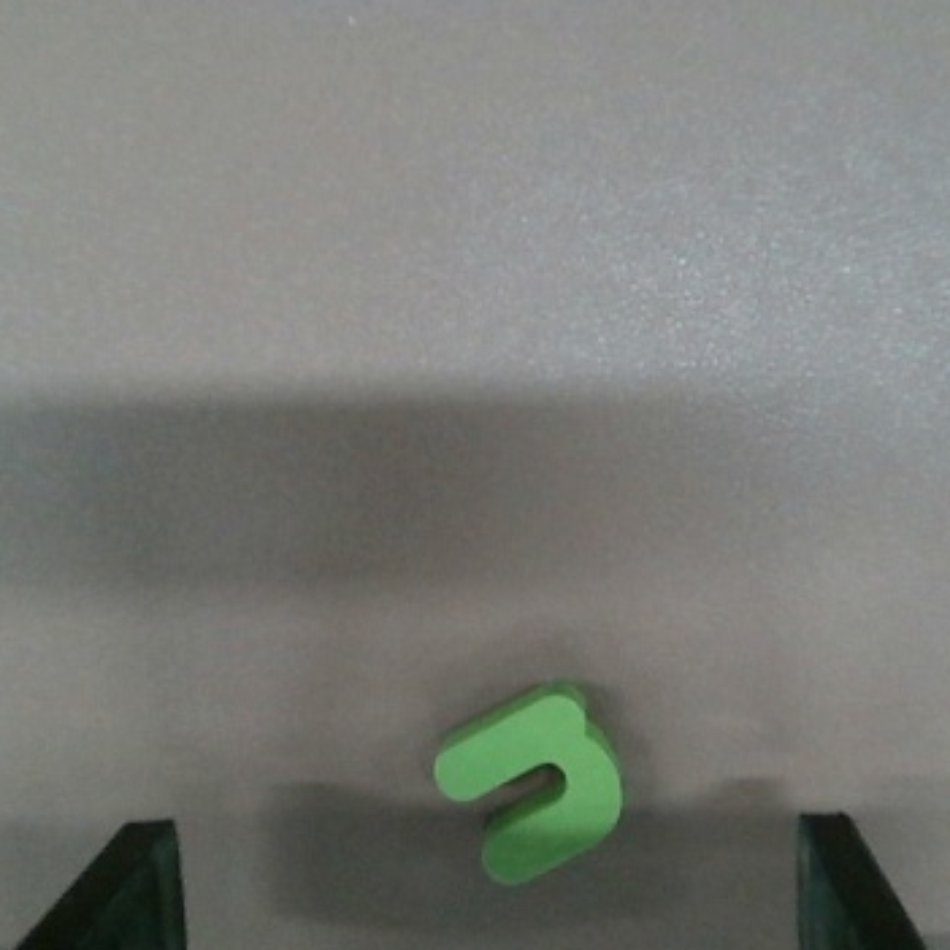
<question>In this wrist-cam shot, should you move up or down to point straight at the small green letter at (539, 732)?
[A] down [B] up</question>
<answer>B</answer>
